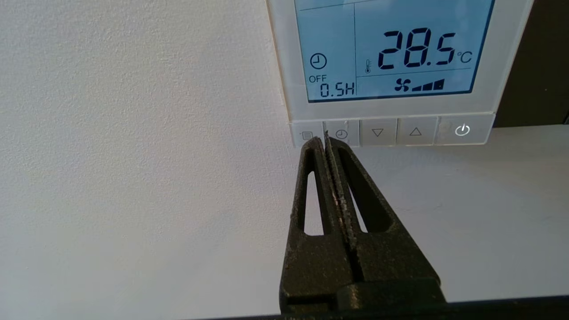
Operator: Check whether pixel column 406, row 32 lies at a greater depth than pixel column 162, row 125.
Robot: Nope
Operator: Check whether the distance from the camera to pixel column 22, row 202 exceeds 15 centimeters.
Robot: Yep
Operator: Is pixel column 428, row 104 more distant from the camera than 30 centimeters?
Robot: Nope
Operator: what is distance of pixel column 223, row 89 to the camera
Tell me briefly.
Robot: Around 14.8 centimeters.
Operator: how far is pixel column 271, row 237 from pixel column 428, row 104 in real life
Tell me briefly.
Robot: ~13.7 centimeters
Operator: Distance of pixel column 498, row 188 from the lens? Tell me briefly.
Robot: Somewhere near 15.2 centimeters.
